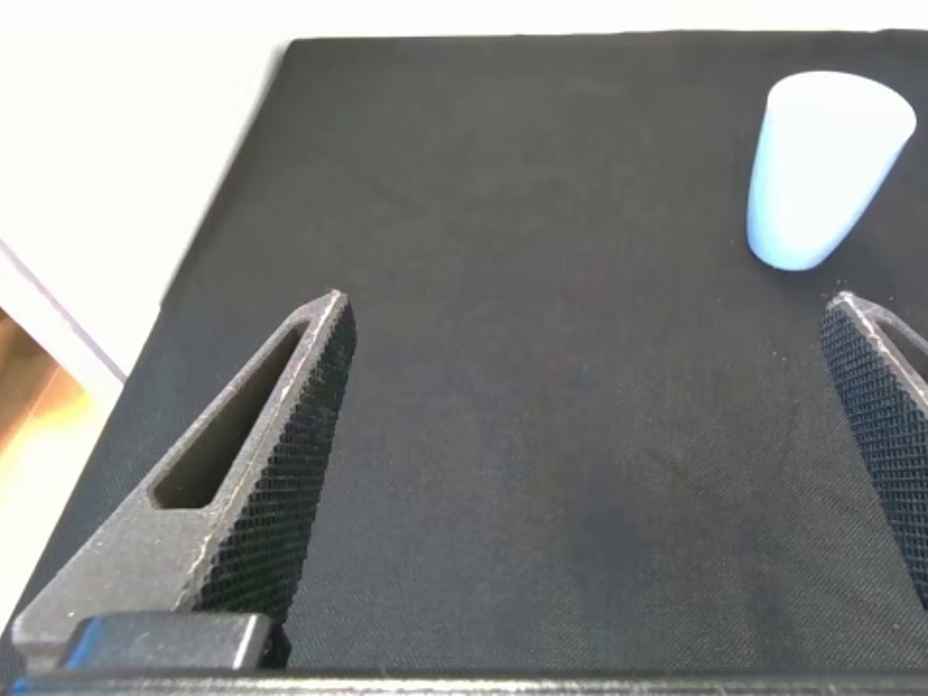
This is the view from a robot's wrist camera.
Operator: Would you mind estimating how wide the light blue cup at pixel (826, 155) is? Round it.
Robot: 0.07 metres.
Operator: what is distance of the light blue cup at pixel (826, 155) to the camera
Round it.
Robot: 0.33 metres.
